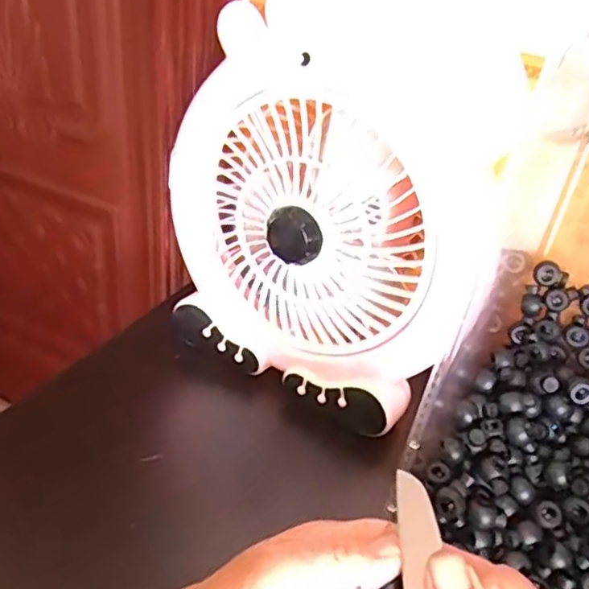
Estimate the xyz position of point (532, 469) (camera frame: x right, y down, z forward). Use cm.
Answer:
(14.8, 10.9, 37.9)

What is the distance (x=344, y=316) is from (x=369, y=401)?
0.06 meters

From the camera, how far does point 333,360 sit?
44.3 cm

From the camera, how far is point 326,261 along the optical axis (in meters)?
0.42

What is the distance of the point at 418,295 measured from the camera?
39.2cm

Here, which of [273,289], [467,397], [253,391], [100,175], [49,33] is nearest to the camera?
[467,397]

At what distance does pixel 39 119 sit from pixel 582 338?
89.9cm

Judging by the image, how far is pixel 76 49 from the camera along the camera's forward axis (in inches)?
33.99

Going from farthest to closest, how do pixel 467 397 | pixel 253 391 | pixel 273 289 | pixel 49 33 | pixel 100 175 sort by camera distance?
pixel 100 175 → pixel 49 33 → pixel 253 391 → pixel 273 289 → pixel 467 397

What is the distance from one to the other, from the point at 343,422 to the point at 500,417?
11.3 centimetres

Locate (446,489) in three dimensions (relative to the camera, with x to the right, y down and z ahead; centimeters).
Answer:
(9.1, 11.7, 36.5)

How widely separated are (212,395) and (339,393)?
4.75 inches

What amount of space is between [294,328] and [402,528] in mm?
220

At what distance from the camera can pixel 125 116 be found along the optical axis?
0.95 m

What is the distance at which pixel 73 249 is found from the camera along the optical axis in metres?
1.10

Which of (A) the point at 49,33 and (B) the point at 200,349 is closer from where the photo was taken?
(B) the point at 200,349

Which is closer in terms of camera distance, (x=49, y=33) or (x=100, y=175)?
(x=49, y=33)

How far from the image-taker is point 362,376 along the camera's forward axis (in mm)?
432

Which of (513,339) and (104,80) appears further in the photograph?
(104,80)

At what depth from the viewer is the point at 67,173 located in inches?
42.58

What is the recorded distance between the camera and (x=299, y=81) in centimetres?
37.9

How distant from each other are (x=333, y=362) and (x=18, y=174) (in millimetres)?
888

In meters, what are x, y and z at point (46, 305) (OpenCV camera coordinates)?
(-0.506, 0.022, 1.252)
